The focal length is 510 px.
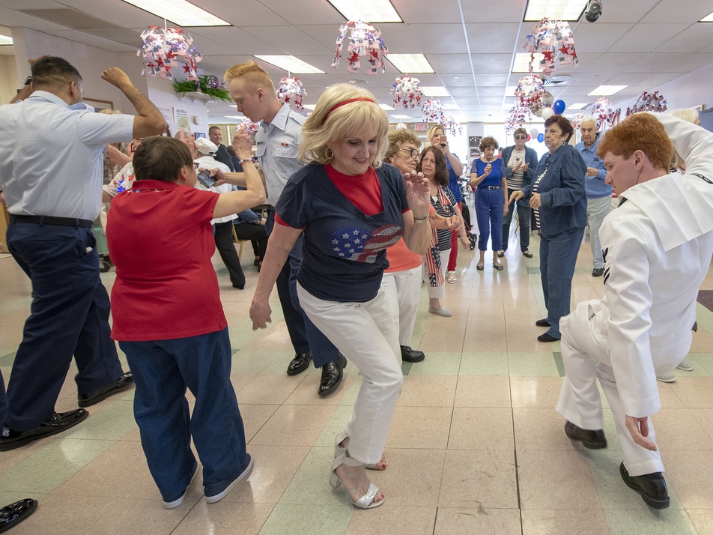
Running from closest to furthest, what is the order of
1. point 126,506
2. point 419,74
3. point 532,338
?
point 126,506, point 532,338, point 419,74

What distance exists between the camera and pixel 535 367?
325 centimetres

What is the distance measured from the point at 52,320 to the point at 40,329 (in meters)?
0.07

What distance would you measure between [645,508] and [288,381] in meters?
2.02

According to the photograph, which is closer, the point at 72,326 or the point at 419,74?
the point at 72,326

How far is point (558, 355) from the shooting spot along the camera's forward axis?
3.42 m

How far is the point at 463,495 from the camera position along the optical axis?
2044mm

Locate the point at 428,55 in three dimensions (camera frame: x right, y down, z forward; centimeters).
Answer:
(126, -368, 892)

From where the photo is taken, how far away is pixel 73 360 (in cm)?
376

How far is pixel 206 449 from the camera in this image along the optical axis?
205 centimetres

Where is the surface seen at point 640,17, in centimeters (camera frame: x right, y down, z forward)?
(363, -319, 652)

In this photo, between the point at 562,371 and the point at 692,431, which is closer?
the point at 692,431

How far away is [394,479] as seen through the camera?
85.9 inches

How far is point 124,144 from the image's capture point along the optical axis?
18.4ft

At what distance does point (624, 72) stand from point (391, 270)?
10.0m

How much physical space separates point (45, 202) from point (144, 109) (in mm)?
731

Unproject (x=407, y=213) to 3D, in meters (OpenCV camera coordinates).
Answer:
(0.20, -0.22, 2.04)

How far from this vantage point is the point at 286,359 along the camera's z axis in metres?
3.62

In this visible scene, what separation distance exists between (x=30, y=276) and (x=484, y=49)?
7731 millimetres

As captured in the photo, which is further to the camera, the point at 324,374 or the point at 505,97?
the point at 505,97

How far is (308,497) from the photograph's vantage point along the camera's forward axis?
210 cm

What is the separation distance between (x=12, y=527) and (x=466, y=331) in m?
3.03

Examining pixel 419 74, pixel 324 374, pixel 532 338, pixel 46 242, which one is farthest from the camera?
pixel 419 74
